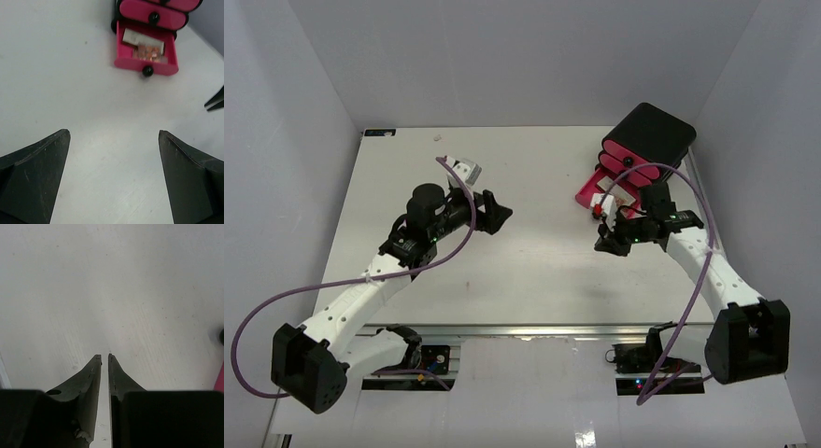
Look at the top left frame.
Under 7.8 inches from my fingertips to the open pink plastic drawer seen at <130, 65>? nope
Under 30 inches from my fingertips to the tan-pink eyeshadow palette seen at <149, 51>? yep
